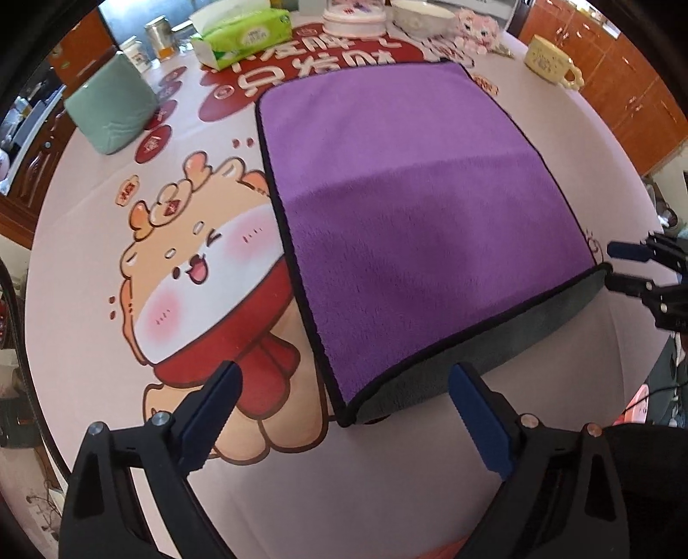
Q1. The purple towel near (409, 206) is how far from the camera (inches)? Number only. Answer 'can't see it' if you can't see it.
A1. 7.4

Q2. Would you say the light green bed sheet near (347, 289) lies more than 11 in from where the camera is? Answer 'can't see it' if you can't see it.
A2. can't see it

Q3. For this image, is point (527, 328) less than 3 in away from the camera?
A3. No

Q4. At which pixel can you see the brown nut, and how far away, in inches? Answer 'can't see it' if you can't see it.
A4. can't see it

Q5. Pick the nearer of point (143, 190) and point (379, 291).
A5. point (379, 291)

